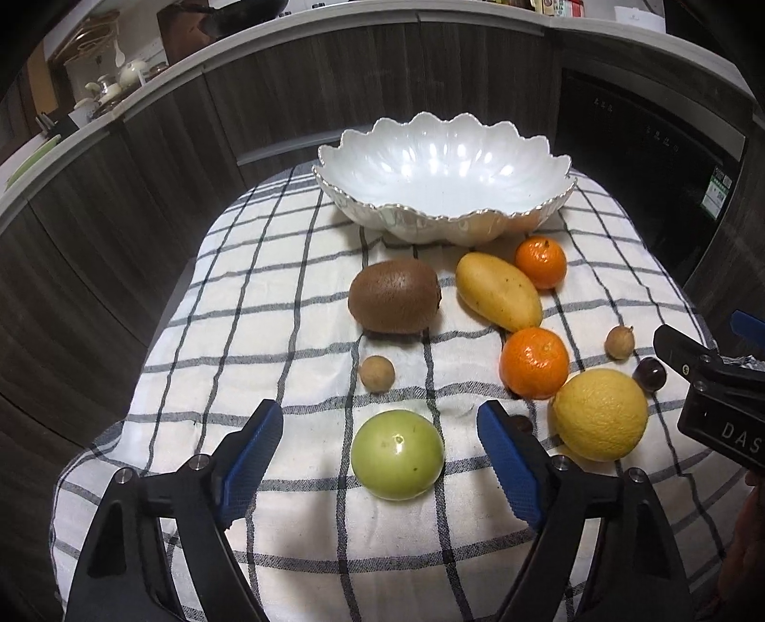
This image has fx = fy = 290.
Q1. Estimate the offset from the camera to the lemon in cm, expressed along x forward, y left, z up.
A1. (11.6, -11.5, -4.2)

Q2. Estimate where the kiwi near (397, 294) is relative to the camera in 3D, returning x, y, z in cm with axes x forward, y left, z up.
A2. (18.5, -1.1, 1.9)

